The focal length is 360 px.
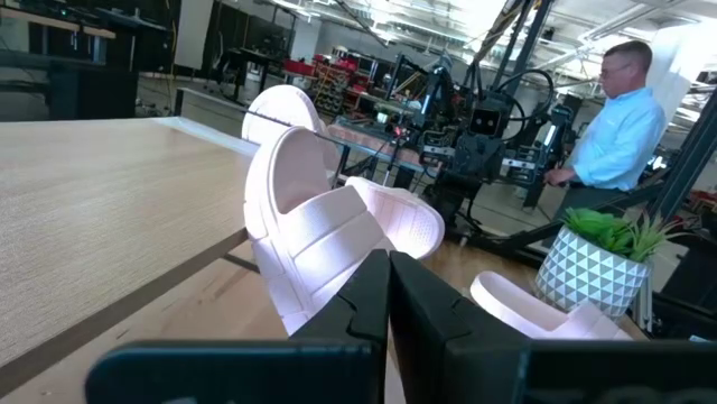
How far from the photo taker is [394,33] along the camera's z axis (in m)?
4.979

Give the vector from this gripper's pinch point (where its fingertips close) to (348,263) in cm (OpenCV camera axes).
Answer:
(-1.7, 1.4, 9.7)

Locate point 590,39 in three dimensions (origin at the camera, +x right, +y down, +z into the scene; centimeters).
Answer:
(324.3, -232.9, 506.2)

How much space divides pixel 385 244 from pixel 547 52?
603.7 cm

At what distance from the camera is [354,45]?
5065 millimetres

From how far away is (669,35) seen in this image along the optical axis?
4.590 metres

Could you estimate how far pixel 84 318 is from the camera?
0.119 metres

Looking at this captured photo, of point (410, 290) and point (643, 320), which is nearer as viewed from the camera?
point (410, 290)

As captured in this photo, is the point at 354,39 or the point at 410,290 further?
the point at 354,39

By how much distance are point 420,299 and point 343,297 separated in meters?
0.016

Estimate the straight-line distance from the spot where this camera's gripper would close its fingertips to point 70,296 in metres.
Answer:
0.114

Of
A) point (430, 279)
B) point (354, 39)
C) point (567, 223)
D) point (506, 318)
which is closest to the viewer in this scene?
point (430, 279)

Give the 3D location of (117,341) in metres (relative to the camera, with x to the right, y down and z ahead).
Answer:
(-0.190, 0.106, 0.281)

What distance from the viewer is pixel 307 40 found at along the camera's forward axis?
511.0 centimetres

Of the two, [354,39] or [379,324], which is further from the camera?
[354,39]

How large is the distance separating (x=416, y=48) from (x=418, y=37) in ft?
0.474

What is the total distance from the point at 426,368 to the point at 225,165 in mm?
264

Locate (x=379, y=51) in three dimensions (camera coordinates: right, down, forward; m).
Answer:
(0.254, -2.139, 5.027)

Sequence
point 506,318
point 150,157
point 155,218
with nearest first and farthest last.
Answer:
1. point 155,218
2. point 150,157
3. point 506,318

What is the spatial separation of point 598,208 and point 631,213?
6.0 centimetres

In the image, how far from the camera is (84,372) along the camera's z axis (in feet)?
0.821

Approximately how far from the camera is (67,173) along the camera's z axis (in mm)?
210

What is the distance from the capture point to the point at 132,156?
25.9cm

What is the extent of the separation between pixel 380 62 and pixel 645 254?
195.49 inches

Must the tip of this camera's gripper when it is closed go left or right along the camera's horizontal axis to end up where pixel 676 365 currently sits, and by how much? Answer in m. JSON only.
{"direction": "right", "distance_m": 0.021}

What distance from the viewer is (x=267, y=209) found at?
209 millimetres

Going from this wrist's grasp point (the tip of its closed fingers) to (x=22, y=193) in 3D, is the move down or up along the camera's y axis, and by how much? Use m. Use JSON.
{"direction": "up", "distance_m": 0.025}
